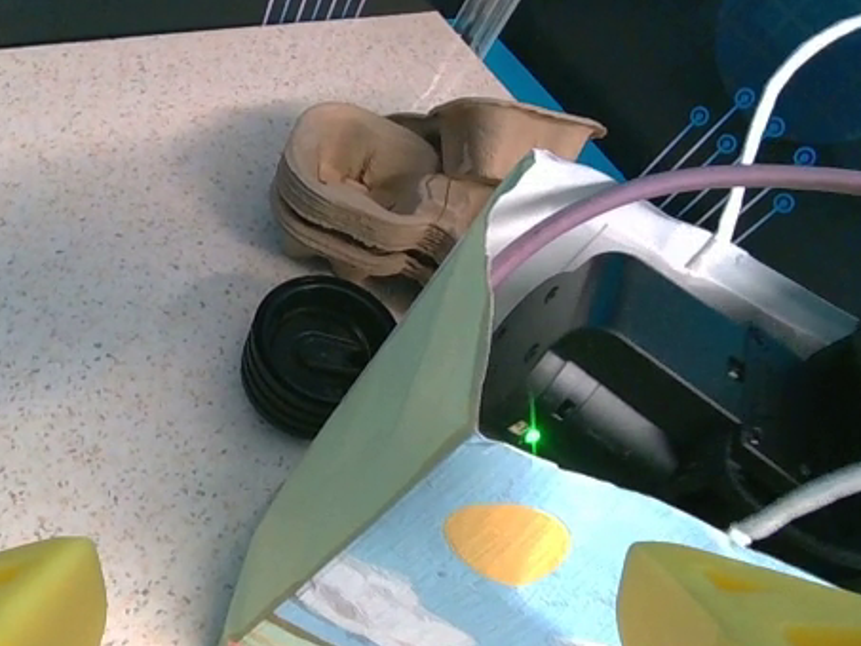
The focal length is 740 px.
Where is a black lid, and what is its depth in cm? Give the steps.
Location: (318, 331)
Edges: (259, 409), (351, 283)
Span in the image = √((351 − 259)² + (409 − 283)²) = 156 px
Physical span ≈ 9.3 cm
Distance from the camera = focal length × physical span ÷ span in the image = 740 × 9.3 ÷ 156 = 44.1 cm
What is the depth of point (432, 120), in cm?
51.7
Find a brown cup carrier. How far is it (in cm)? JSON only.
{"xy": [335, 204], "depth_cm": 44.4}
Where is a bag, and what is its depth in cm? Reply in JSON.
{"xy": [422, 612], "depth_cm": 21.1}
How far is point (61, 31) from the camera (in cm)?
55.1
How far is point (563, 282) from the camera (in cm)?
22.3
